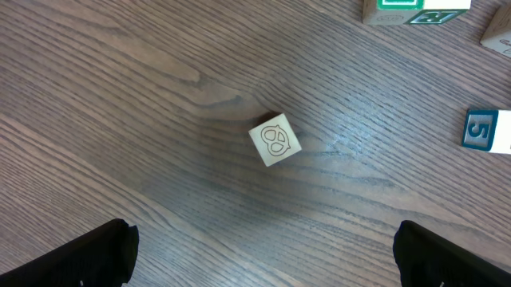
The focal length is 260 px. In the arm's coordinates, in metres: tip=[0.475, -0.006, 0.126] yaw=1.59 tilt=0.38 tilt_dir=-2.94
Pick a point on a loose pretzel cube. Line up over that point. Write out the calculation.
Loose pretzel cube: pixel (275, 140)
Where the gripper would land: (265, 170)
Gap right in the image ≈ 0.009 m
Gap up in the image ≈ 0.028 m
Image right, in the arm's axes = (cos(yaw), sin(yaw)) = (cos(1.59), sin(1.59)) = (-0.019, 1.000)
Image up, in the arm's axes = (-sin(yaw), cos(yaw)) = (-1.000, -0.019)
Move = gap right × image right + gap up × image up = 0.009 × (-0.019, 1.000) + 0.028 × (-1.000, -0.019) = (-0.028, 0.008) m
Target = tip + move = (0.475, -0.006) + (-0.028, 0.008) = (0.447, 0.002) m
Length of the move = √((-0.028)² + 0.008²) = 0.029 m
Lined up already (within 0.02 m)? 0.029 ≥ 0.02, so no
